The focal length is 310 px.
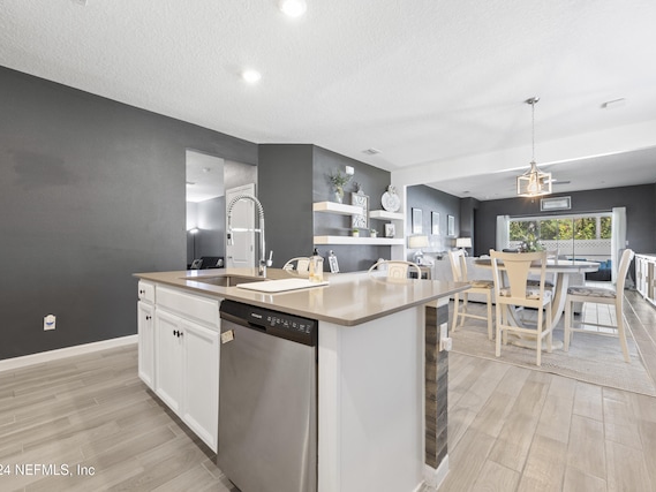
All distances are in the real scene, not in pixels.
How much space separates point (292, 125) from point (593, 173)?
6.71m

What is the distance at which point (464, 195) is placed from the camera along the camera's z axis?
9.59m

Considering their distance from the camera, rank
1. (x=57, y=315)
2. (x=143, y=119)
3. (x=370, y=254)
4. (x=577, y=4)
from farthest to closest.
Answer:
(x=370, y=254)
(x=143, y=119)
(x=57, y=315)
(x=577, y=4)

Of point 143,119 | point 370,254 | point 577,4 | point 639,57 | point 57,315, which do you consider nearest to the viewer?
point 577,4

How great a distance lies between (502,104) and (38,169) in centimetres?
474

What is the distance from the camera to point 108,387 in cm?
240

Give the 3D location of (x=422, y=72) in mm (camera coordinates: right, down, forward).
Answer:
(876, -1606, 2803)

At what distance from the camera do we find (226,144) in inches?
173

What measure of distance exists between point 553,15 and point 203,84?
116 inches

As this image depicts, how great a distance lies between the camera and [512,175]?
6.80 m

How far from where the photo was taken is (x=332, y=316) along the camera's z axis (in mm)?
950

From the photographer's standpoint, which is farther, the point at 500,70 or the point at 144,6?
the point at 500,70

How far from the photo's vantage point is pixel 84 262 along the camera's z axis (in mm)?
3192

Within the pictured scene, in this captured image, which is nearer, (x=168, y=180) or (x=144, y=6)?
(x=144, y=6)

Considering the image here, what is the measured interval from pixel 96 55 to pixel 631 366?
17.2 feet

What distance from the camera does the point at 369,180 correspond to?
600 cm

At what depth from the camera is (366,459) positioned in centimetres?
109

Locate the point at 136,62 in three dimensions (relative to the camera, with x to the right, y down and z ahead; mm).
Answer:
(-1649, -1586, 2713)

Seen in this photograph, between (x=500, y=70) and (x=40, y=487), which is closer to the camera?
(x=40, y=487)

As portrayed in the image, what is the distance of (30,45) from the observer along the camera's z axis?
2502 millimetres

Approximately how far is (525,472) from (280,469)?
120 cm

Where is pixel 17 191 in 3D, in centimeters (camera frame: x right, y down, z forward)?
(-277, -49, 285)

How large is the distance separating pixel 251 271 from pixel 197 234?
8876mm
